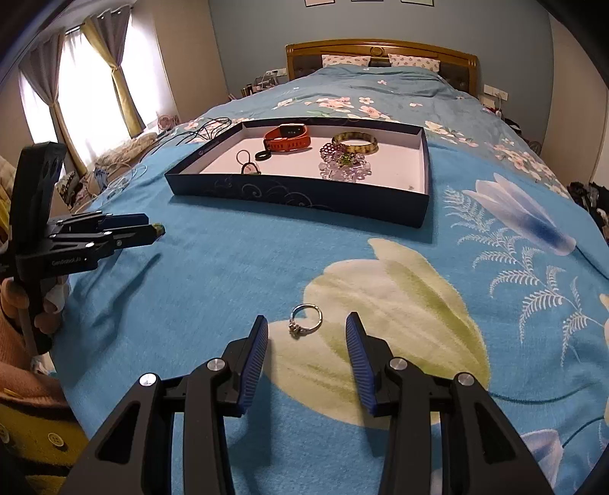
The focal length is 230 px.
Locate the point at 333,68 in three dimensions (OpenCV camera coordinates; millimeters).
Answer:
(230, -1614, 1426)

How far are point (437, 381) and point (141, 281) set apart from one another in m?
0.224

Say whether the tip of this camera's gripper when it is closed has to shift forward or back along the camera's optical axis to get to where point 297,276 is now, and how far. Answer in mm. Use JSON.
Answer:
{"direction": "forward", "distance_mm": 27}

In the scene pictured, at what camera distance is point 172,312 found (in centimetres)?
14.8

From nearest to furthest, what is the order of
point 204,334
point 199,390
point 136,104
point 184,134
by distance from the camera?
point 199,390 < point 204,334 < point 184,134 < point 136,104

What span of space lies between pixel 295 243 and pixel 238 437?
13.7 cm

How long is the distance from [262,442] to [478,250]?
19.6 cm

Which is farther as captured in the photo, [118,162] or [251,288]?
[118,162]

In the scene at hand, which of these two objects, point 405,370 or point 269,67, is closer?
point 405,370

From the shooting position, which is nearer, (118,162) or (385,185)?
(385,185)

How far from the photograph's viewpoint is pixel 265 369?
117 mm

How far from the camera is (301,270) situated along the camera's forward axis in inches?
6.26

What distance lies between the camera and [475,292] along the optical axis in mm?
126

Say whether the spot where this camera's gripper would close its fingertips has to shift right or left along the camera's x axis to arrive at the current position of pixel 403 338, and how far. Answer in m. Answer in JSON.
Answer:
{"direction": "right", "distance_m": 0.053}

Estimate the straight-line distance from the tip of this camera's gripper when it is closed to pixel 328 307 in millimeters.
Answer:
18

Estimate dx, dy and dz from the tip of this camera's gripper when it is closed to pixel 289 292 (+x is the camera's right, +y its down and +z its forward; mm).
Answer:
(-11, -18, 19)

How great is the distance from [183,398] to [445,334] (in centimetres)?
13.2

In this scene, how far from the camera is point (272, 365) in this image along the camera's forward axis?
118 millimetres

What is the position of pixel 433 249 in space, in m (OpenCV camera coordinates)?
(0.094, -0.011, 0.155)

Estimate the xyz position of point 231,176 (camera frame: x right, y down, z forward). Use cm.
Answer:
(-7.1, -8.4, 20.6)

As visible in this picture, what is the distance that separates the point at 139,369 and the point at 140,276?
92 mm

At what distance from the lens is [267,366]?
11.8 centimetres

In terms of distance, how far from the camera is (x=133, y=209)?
0.268 meters

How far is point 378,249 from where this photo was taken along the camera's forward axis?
0.162 m

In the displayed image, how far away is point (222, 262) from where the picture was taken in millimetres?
174

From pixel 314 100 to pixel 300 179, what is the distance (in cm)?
68.9

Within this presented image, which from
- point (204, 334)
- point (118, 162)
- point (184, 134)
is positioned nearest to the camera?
point (204, 334)
